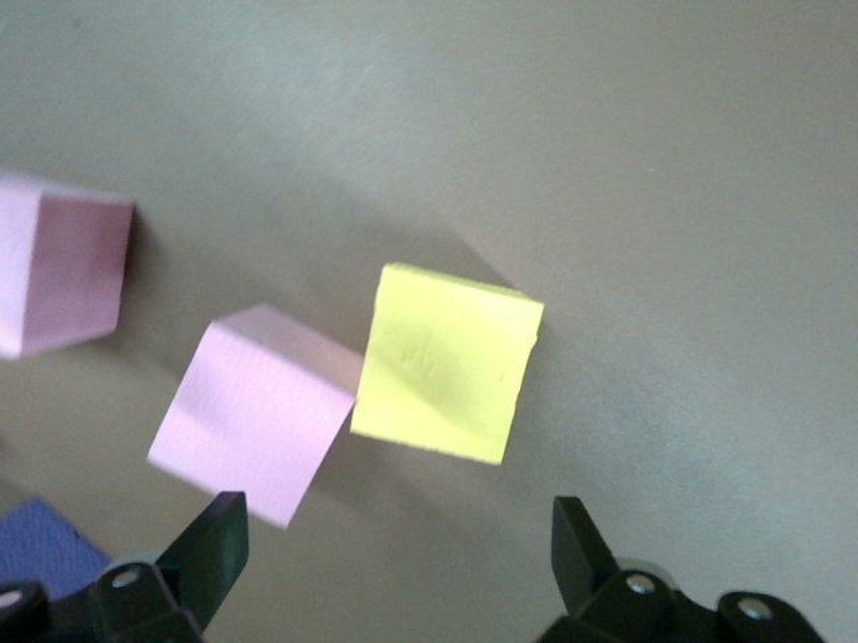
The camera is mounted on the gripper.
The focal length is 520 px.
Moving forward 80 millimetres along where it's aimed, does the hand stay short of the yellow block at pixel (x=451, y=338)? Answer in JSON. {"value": false}
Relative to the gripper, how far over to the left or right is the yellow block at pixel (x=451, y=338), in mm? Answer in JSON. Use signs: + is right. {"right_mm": 17}
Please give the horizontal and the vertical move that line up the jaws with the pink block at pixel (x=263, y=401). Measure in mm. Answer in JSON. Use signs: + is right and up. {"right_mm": -53, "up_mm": 32}
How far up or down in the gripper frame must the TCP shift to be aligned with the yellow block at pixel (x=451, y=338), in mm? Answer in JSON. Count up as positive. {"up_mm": 56}
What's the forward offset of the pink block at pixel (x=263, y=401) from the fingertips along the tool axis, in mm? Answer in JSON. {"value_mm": 30}
